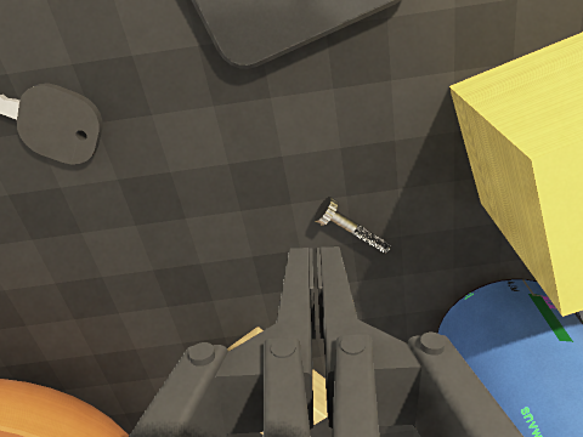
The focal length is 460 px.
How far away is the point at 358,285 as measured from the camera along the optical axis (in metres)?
0.219

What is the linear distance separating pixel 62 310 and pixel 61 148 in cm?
8.6

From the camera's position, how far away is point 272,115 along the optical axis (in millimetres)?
179

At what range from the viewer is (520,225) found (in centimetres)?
14.2

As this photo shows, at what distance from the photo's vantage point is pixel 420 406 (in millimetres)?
87

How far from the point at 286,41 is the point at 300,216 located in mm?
73

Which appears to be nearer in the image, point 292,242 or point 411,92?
point 411,92

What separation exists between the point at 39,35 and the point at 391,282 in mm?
172

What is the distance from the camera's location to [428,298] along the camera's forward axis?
0.222 m

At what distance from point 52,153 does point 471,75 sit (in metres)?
0.162

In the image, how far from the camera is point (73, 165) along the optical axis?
0.630 ft

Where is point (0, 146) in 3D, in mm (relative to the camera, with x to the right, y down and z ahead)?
(-112, -28, 189)

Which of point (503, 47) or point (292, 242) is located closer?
point (503, 47)

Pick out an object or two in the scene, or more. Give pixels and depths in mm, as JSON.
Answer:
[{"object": "bolt", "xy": [330, 214], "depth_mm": 187}, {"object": "key", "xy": [45, 119], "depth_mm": 179}, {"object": "can", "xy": [543, 364], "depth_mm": 166}]

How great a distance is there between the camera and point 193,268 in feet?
0.708

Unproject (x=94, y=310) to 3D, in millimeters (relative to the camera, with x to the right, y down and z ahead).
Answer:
(-93, 44, 229)

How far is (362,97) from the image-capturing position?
0.573ft
